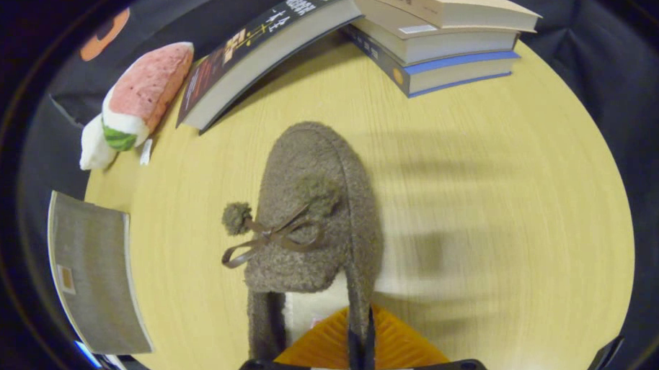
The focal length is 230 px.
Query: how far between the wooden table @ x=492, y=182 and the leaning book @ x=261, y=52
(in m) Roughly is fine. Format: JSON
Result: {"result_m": 0.27}
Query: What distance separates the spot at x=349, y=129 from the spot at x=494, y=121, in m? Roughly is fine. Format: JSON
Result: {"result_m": 0.15}
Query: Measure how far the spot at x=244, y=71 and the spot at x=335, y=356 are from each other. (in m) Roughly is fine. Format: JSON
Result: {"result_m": 0.29}
